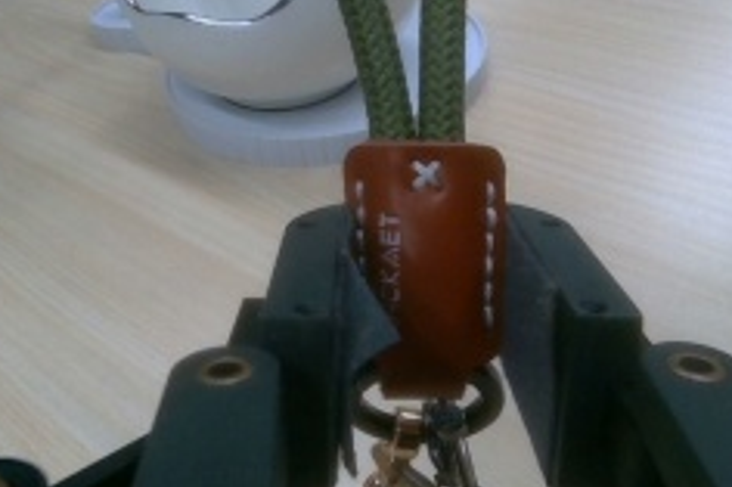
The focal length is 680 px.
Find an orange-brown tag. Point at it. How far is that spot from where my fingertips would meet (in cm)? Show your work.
Where the fingertips would meet: pixel (415, 256), depth ≈ 11.2 cm
Orange-brown tag: pixel (423, 187), depth ≈ 8.2 cm
Ahead = object depth − fingertip depth = 8.2 − 11.2 = -3.0 cm
Right of the fingertips ≈ -0.1 cm
Down from the fingertips ≈ -1.0 cm
Distance = √(ahead² + right² + down²) = √((-3.0)² + (-0.1)² + (-1.0)²) = 3.2 cm
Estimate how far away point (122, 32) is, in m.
0.403
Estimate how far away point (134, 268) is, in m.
0.263
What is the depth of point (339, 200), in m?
0.283
